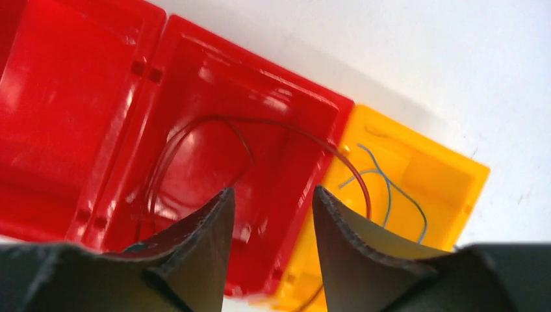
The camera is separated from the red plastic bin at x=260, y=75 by 17 cm.
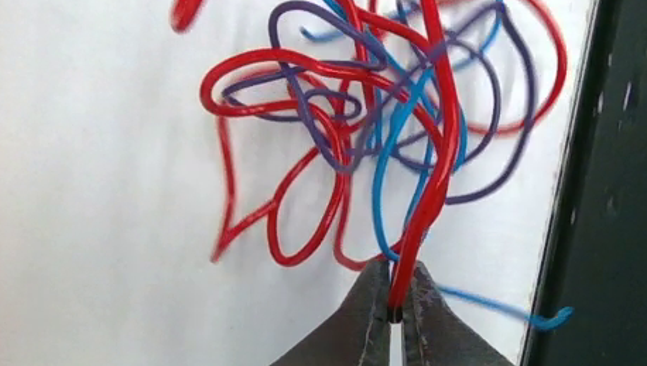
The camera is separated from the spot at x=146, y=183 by 21 cm.
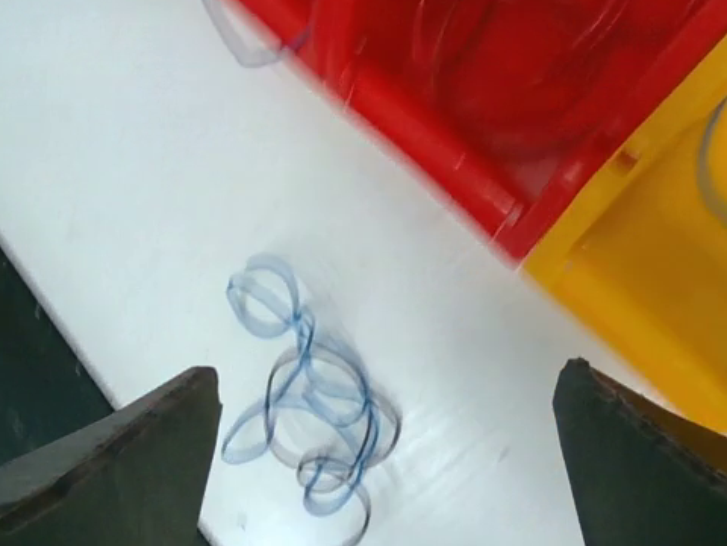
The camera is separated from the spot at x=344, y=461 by 34 cm.
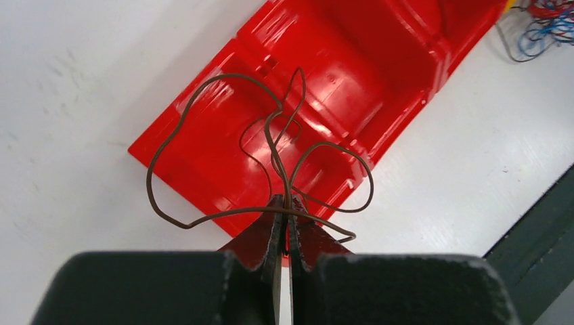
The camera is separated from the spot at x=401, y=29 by 26 cm.
